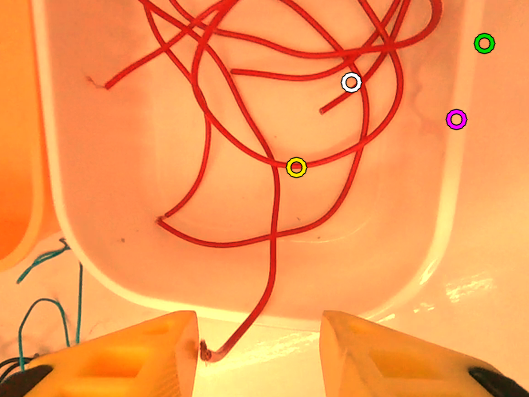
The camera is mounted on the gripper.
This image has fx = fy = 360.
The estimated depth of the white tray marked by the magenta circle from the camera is 118 mm.
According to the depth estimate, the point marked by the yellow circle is 189 mm from the camera.
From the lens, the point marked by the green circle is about 167 mm away.
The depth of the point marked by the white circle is 179 mm.
